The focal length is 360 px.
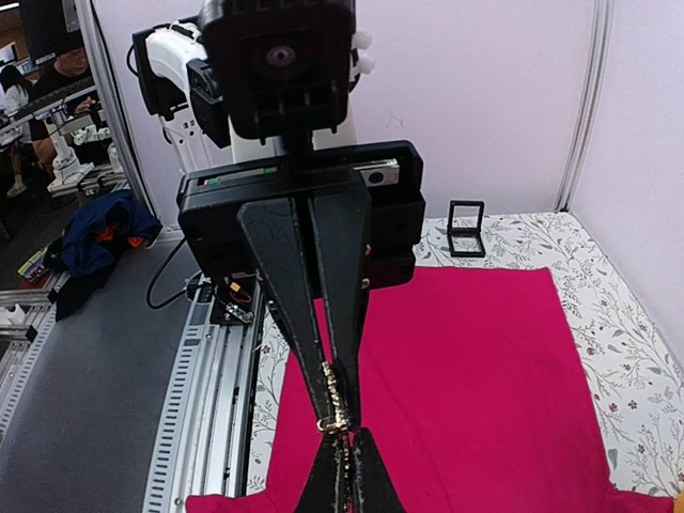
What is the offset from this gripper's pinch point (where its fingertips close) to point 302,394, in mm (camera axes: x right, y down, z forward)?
(-58, 141, 384)

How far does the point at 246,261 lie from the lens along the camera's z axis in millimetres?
155

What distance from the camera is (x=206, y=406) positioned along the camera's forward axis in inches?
18.35

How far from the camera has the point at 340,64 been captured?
0.085 meters

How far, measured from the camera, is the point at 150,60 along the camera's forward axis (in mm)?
349

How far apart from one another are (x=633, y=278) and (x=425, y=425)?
1.747 feet

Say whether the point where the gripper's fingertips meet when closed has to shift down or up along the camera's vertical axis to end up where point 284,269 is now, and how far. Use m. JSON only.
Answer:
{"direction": "up", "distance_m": 0.048}

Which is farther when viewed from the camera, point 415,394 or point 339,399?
point 415,394

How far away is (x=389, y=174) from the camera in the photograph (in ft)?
0.476

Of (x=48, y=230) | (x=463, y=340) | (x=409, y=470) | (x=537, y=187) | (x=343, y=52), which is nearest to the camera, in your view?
(x=343, y=52)

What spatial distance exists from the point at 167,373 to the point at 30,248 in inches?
107.73

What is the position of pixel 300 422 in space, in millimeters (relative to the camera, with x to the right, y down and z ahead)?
(-57, 222, 446)

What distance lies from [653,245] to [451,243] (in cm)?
41.6

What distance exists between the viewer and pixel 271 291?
113mm

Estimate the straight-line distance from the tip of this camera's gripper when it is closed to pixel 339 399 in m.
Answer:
0.013

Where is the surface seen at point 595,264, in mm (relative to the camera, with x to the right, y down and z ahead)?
(524, 20, 634)

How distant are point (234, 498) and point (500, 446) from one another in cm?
34.0

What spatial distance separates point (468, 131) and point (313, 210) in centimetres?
69.0

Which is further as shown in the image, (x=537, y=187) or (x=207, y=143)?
(x=537, y=187)

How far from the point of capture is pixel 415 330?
0.554 meters

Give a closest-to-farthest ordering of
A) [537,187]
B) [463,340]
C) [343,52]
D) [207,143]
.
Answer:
[343,52] < [207,143] < [463,340] < [537,187]

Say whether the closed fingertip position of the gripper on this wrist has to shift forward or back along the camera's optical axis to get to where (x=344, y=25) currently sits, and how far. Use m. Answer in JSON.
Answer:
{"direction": "back", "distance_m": 0.020}

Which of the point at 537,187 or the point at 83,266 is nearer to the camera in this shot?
the point at 83,266

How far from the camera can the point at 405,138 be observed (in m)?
0.714

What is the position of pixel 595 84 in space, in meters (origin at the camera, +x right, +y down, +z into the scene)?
(0.549, -0.370, 0.603)

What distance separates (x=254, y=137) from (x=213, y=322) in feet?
1.766

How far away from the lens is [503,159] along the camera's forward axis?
2.464 feet
